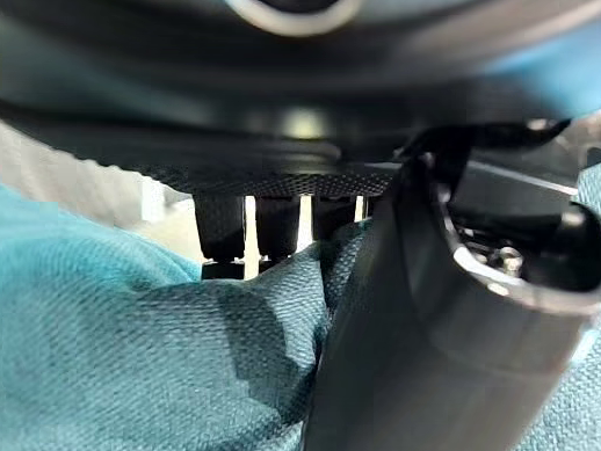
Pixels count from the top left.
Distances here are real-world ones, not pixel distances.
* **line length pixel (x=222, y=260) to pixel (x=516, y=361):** 12 centimeters
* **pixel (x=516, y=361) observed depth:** 6 centimeters
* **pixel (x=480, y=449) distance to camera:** 8 centimeters
